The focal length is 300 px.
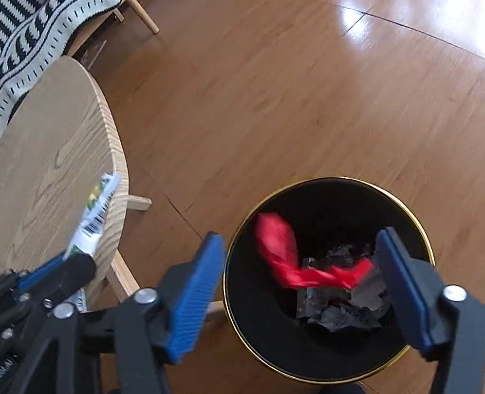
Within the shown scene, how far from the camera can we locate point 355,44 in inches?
28.18

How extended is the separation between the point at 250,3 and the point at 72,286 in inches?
46.65

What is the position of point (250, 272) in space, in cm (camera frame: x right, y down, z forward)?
(0.9, 10.4, 40.3)

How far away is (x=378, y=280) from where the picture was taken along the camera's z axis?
1.444 feet

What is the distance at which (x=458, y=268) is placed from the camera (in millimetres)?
439

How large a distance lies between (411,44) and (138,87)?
992 mm

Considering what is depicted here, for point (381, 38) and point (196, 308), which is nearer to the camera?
point (196, 308)

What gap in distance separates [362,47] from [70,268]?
2.723ft

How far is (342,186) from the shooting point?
0.341 m

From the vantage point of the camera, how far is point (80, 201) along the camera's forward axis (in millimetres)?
241

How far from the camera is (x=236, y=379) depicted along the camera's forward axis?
55.6 centimetres

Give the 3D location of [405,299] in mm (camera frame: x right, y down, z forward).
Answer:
(48, 33, 78)

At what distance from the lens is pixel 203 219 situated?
2.396ft

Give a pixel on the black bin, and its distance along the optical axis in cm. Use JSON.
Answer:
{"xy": [417, 233], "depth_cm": 28.3}

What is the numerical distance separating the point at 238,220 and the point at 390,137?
1.281ft

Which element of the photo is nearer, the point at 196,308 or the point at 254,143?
the point at 196,308

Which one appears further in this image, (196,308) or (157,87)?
(157,87)

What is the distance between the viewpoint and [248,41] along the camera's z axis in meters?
0.907
